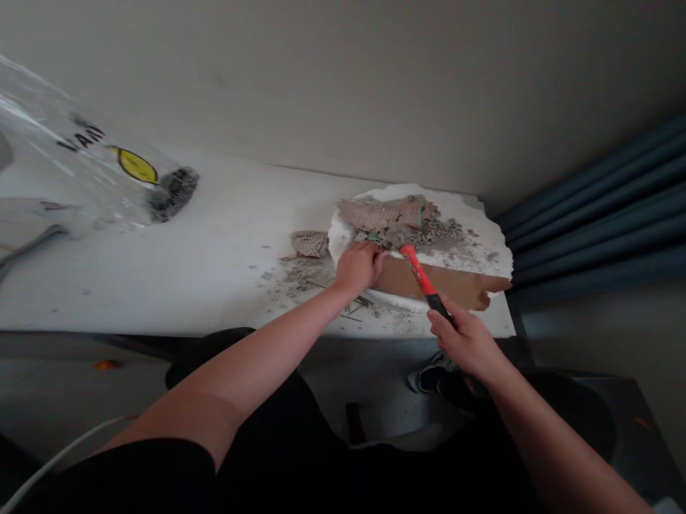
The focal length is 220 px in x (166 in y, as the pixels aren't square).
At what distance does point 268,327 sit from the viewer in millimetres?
305

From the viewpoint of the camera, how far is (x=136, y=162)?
1.717 ft

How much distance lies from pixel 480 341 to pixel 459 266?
26.0cm

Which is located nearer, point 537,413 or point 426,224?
point 537,413

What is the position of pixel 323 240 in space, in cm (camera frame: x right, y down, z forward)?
(-4.2, -5.2, 56.1)

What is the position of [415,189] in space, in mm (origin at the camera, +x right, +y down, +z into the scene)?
(192, -232, 569)

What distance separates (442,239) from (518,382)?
365 mm

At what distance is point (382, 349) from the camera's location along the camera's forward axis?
0.801m

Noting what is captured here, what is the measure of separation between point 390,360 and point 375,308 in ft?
1.518

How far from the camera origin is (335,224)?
49.8 centimetres

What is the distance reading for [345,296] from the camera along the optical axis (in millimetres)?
355

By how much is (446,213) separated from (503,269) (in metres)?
0.225

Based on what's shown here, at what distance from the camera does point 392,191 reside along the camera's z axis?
0.563m

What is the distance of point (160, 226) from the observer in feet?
1.965

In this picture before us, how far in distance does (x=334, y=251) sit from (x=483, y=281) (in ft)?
0.994

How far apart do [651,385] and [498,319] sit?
1.517 feet

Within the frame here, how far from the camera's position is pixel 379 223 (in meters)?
0.470

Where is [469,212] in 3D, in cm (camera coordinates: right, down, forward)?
(33.2, -15.5, 54.7)

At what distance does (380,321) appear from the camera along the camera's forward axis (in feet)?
1.597

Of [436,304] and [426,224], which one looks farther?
[426,224]
